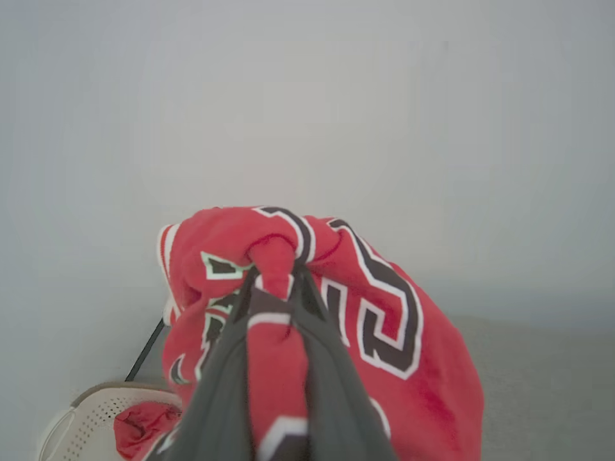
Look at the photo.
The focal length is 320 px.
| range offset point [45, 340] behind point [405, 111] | 10.2 cm |
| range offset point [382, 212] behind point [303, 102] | 8.2 cm |
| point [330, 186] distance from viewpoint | 48.4 cm |
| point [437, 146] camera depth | 42.8 cm |
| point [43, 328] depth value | 50.0 cm |
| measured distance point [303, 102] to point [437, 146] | 18.8 cm |
